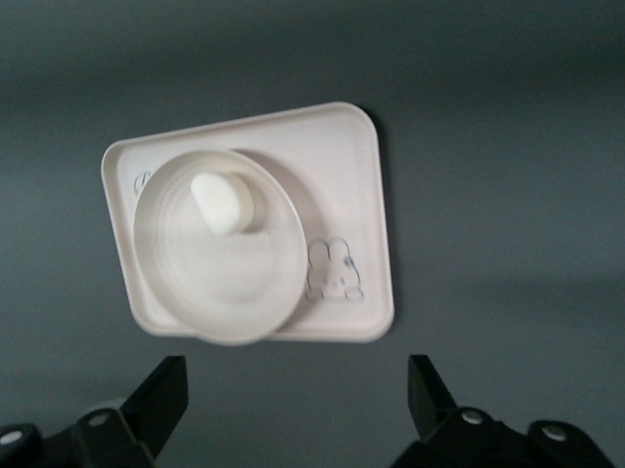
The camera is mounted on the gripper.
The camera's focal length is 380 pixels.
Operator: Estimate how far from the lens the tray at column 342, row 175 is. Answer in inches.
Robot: around 13.3 in
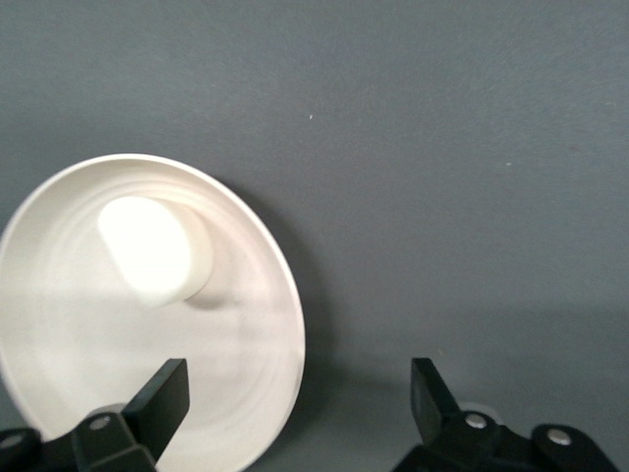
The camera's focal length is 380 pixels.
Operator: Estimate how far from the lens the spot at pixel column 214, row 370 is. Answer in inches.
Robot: around 9.2 in
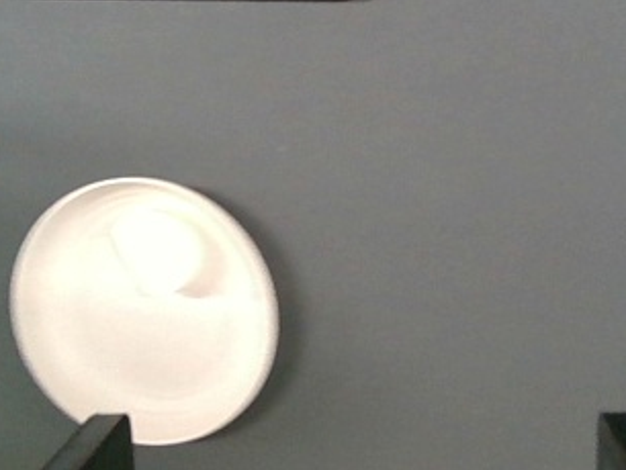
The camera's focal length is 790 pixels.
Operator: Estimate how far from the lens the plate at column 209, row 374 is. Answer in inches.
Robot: around 23.9 in
